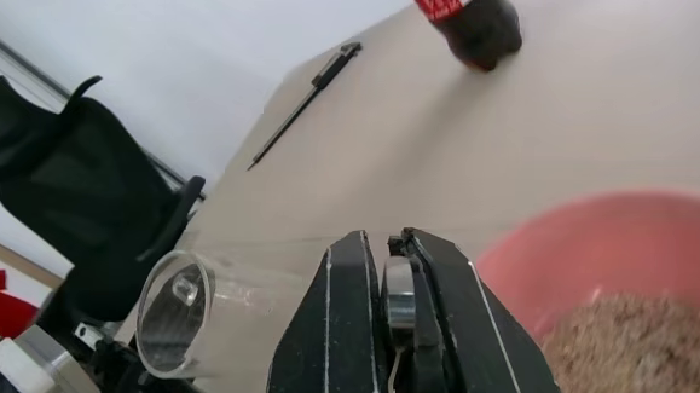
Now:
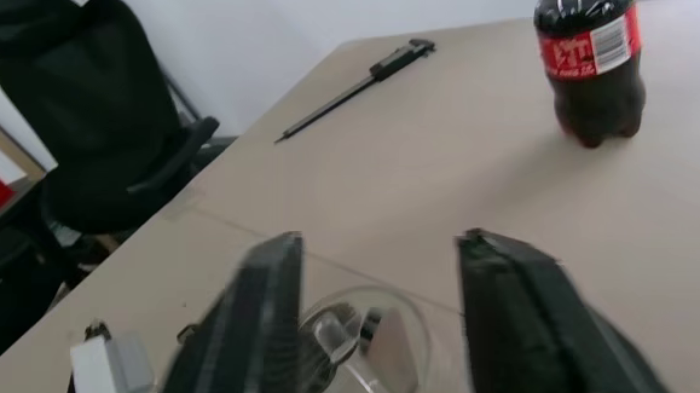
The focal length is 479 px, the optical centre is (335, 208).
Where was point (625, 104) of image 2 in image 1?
[500, 24]
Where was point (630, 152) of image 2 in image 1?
[519, 63]
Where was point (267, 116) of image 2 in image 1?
[239, 153]
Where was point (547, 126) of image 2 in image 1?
[452, 68]
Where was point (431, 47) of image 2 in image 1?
[358, 47]
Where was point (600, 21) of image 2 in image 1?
out of view
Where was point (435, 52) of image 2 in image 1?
[362, 50]
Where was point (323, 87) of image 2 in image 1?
[279, 112]
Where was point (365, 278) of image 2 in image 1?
[335, 237]
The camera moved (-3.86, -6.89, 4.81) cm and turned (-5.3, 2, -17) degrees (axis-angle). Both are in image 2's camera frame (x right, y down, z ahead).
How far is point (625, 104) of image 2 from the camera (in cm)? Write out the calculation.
In image 1: (500, 24)
Lens distortion: small
Corrected for the turn = (500, 24) rotated by (5.3, -2, 17) degrees = (541, 31)
Parallax in x = 541 − 625 = -84 px
Pixels from centre = 541 − 335 = 206 px
Depth = (focal length × move right − pixels from centre × move ahead) ÷ parallax = (479 × (-3.86) − 206 × 4.81) ÷ (-84) = (-1848.94 − 990.86) ÷ (-84) = -2839.8 ÷ (-84) = 33.8 cm
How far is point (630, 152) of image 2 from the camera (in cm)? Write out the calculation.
In image 1: (519, 63)
Lens distortion: small
Corrected for the turn = (519, 63) rotated by (5.3, -2, 17) degrees = (546, 76)
Parallax in x = 546 − 630 = -84 px
Pixels from centre = 546 − 335 = 211 px
Depth = (focal length × move right − pixels from centre × move ahead) ÷ parallax = (479 × (-3.86) − 211 × 4.81) ÷ (-84) = (-1848.94 − 1014.91) ÷ (-84) = -2863.85 ÷ (-84) = 34.1 cm
